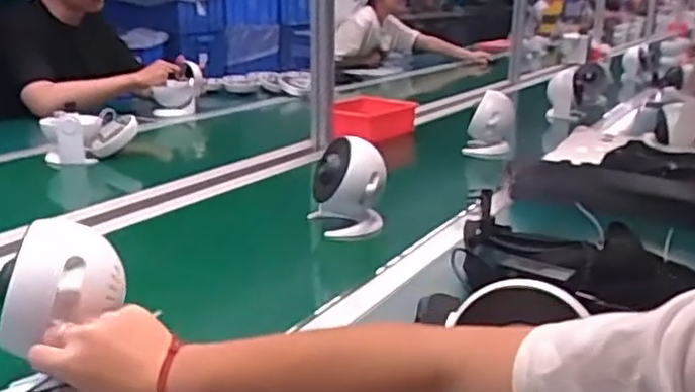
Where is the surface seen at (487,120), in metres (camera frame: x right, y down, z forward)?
(0.302, -0.162, 1.492)

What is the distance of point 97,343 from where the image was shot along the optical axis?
1.630 ft

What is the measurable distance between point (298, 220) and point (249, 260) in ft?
0.39

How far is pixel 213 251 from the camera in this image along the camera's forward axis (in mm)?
1123

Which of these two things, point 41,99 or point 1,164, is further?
point 41,99

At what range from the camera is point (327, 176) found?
1.02 metres

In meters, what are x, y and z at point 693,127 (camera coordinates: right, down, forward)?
(0.709, -0.140, 1.418)

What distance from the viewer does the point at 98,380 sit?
19.50 inches

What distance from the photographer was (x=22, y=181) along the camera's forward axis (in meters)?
1.36

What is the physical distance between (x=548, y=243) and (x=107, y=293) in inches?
19.71

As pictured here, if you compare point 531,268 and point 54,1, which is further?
point 54,1

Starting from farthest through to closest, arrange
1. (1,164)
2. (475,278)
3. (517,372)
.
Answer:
(1,164)
(475,278)
(517,372)

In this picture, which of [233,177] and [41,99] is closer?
[233,177]

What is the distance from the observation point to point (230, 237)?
1.14 metres

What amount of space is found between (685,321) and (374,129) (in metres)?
1.37

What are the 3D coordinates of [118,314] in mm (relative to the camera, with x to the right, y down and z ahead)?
(-174, 90, 527)

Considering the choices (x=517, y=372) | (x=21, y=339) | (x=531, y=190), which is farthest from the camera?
(x=531, y=190)

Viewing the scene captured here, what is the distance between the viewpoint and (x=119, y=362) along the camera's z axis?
0.49 meters

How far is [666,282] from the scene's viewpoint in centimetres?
79.2

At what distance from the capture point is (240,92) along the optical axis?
7.406 ft

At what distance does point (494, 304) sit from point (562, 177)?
0.73 metres

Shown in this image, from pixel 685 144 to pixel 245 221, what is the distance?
92.7cm

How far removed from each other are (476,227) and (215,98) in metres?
1.42
